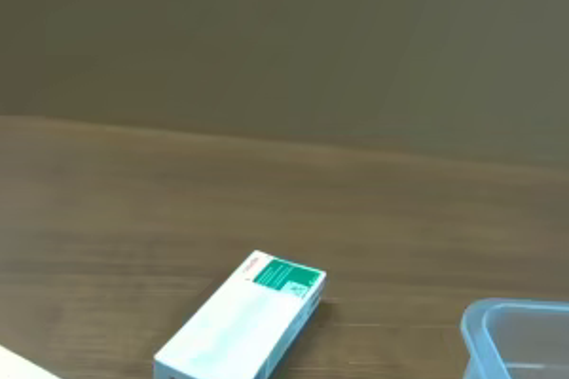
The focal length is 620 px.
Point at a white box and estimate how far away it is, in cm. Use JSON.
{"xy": [215, 364], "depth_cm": 30.5}
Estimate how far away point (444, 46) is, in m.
0.58
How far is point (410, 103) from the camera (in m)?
0.61
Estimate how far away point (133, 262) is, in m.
0.41
